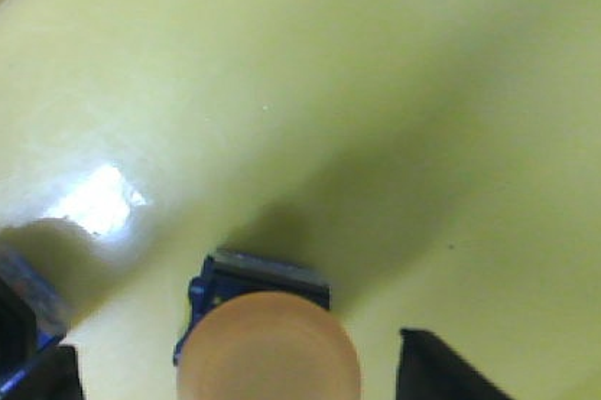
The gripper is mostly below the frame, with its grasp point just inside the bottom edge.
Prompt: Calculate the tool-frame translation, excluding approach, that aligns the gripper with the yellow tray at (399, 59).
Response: right: 4.6 cm; up: 3.4 cm

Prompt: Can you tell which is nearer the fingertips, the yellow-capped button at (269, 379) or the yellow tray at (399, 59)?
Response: the yellow-capped button

